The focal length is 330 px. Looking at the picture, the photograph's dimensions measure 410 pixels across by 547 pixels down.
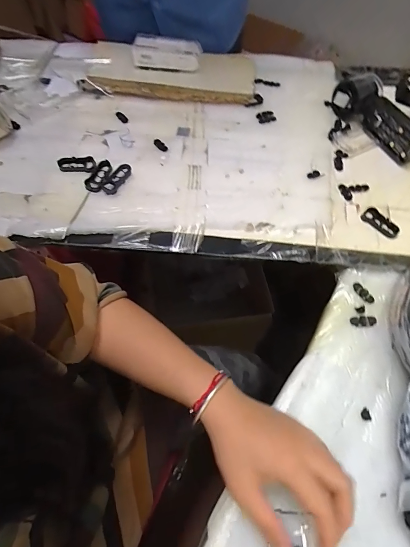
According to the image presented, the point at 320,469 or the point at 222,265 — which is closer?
the point at 320,469

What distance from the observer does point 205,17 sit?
713 mm

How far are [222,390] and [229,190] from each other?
0.272 m

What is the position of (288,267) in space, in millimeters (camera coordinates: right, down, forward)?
(272, -20, 1082)

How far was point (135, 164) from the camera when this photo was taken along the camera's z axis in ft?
1.578

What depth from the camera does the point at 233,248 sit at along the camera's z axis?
425mm

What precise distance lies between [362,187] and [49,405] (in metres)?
0.474

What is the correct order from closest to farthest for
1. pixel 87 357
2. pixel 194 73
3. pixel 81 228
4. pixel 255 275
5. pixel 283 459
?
pixel 283 459, pixel 87 357, pixel 81 228, pixel 194 73, pixel 255 275

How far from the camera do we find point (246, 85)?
1.942 ft

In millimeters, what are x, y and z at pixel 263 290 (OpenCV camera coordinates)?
(203, 58, 1145)

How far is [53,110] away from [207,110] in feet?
0.820

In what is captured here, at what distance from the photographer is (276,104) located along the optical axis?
1.851ft

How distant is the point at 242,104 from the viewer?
559 mm

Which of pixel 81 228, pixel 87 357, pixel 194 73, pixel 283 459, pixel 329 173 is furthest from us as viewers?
pixel 194 73

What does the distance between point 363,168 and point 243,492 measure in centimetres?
46.4

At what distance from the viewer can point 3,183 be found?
466 mm

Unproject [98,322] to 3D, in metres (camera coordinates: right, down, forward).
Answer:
(-0.108, 0.050, 0.339)

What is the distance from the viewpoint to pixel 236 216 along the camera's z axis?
17.41 inches

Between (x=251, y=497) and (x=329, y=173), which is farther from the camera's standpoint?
(x=329, y=173)

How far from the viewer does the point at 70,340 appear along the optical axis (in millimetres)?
336

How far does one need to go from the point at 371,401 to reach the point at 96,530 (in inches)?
13.85

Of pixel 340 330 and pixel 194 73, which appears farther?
pixel 194 73

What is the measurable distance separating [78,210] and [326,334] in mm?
348
